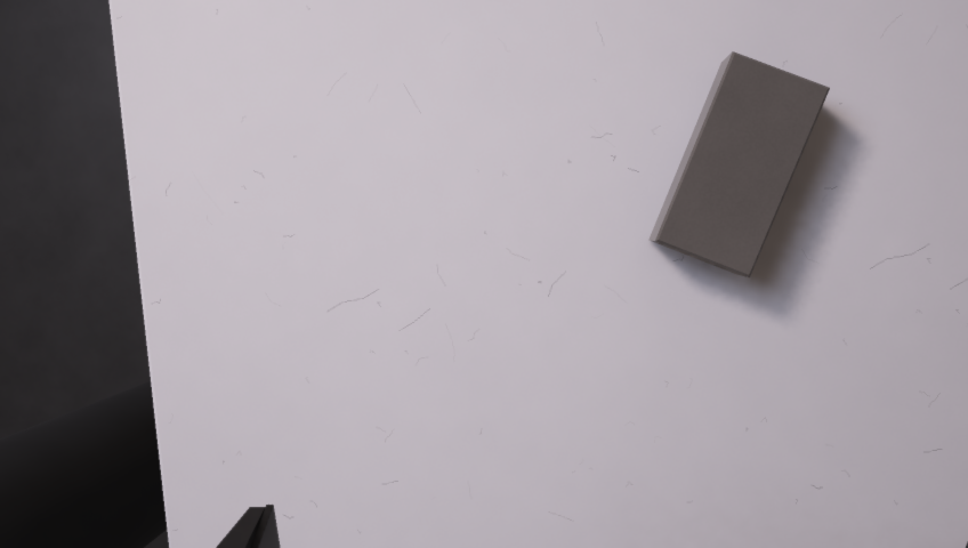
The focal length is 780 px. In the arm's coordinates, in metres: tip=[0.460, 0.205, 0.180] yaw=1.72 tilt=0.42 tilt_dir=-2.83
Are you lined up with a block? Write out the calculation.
Block: pixel (739, 163)
Going straight down, the gripper lands at: (584, 374)
Error right in the image ≈ 0.043 m
Error up in the image ≈ 0.067 m
Image right, in the arm's axes = (cos(yaw), sin(yaw)) = (cos(1.72), sin(1.72)) = (-0.149, 0.989)
Image up, in the arm's axes = (-sin(yaw), cos(yaw)) = (-0.989, -0.149)
Move = error right · image right + error up · image up = 0.043 · (-0.149, 0.989) + 0.067 · (-0.989, -0.149) = (-0.073, 0.033) m
Target = tip + move = (0.460, 0.205) + (-0.073, 0.033) = (0.387, 0.238) m
Length of the move = √((-0.073)² + 0.033²) = 0.080 m
Lined up (within 0.02 m)? 0.080 ≥ 0.02, so no
